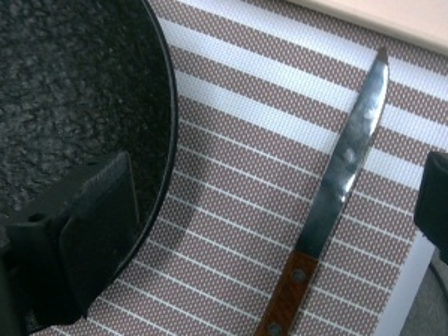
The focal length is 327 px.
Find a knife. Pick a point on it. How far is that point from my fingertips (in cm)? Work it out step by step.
Where the fingertips would meet: pixel (282, 185), depth ≈ 11.2 cm
Knife: pixel (343, 173), depth ≈ 15.1 cm
Ahead = object depth − fingertip depth = 15.1 − 11.2 = 3.9 cm
Right of the fingertips ≈ 3.2 cm
Down from the fingertips ≈ -0.5 cm
Straight-line distance = √(ahead² + right² + down²) = √(3.9² + 3.2² + (-0.5)²) = 5.1 cm
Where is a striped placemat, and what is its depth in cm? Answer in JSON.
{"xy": [235, 150], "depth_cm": 16.4}
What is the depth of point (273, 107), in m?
0.164
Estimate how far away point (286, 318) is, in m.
0.152
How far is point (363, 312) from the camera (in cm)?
15.8
